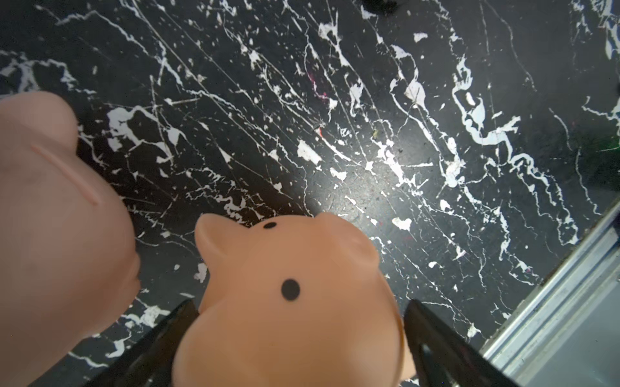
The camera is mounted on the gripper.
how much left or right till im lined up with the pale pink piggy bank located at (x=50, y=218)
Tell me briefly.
Just about 0.093 m to the left.
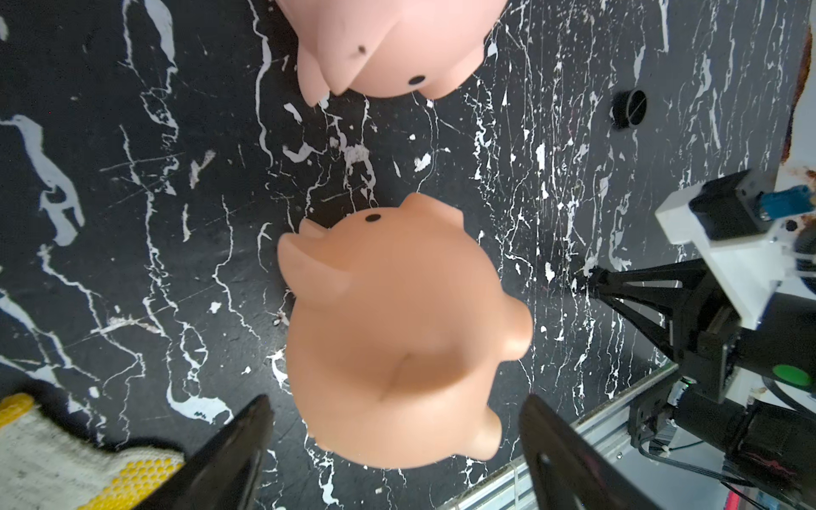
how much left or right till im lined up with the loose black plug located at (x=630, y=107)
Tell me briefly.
Just about 0.217 m to the right.
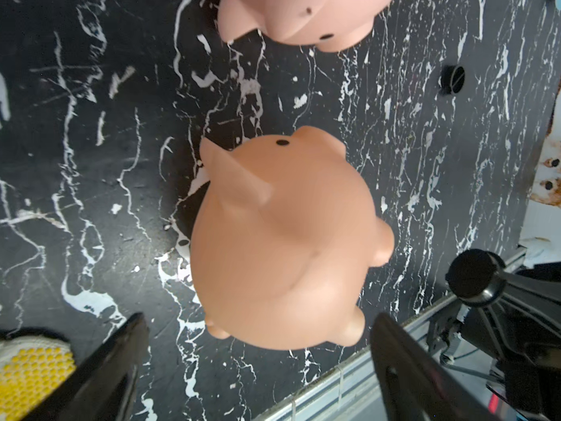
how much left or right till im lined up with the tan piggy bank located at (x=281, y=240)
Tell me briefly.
Just about 0.008 m to the right.
